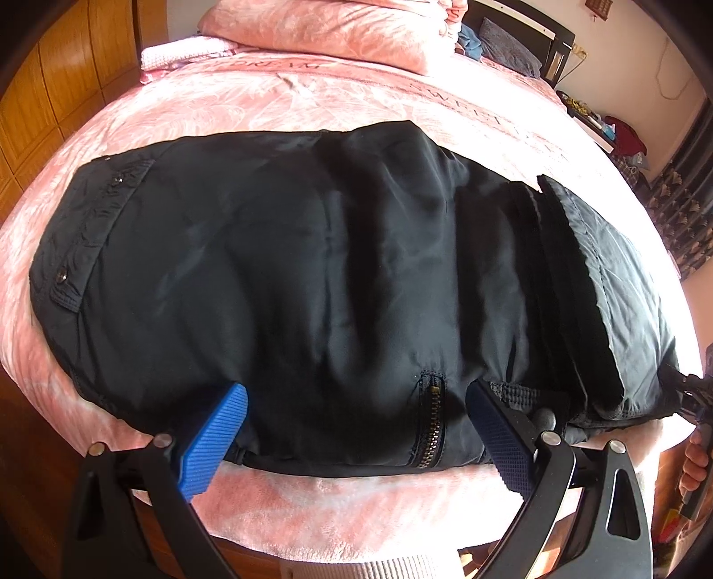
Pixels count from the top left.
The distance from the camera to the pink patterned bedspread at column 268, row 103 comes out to 11 inches.
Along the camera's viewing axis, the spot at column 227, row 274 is 5 inches out.
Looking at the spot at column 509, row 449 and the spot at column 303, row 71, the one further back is the spot at column 303, row 71.
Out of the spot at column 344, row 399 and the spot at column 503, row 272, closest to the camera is the spot at column 344, row 399.
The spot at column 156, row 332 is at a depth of 4 inches.
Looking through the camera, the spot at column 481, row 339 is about 5 inches away.
